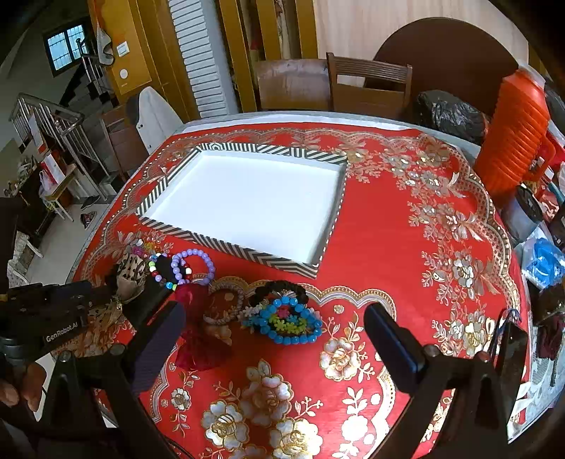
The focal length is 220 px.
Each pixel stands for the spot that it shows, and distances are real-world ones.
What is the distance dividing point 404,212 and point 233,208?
28.5 centimetres

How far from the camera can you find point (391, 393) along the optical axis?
16.7 cm

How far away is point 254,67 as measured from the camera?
31.28 inches

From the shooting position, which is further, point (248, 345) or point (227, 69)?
point (227, 69)

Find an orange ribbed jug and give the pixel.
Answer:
(519,134)

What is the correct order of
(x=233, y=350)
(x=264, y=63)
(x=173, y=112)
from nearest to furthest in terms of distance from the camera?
(x=233, y=350), (x=264, y=63), (x=173, y=112)

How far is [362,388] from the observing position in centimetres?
17.8

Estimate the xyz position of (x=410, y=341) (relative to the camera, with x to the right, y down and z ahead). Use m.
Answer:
(0.058, 0.042, 0.071)

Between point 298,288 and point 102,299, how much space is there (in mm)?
221

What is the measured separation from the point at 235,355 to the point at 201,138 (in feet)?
1.834

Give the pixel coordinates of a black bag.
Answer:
(448, 117)

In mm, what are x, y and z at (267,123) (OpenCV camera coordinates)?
(-14, -333, 544)

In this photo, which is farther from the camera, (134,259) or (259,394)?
(134,259)

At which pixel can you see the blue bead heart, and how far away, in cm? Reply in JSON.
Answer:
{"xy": [286, 340], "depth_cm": 21.5}

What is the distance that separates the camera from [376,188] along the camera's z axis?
346 mm

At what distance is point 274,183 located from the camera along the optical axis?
37.4cm

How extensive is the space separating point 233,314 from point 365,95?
977 mm

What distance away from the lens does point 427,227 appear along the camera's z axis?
0.934ft

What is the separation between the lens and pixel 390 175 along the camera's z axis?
1.194 ft

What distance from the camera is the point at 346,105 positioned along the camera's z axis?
2.553 feet
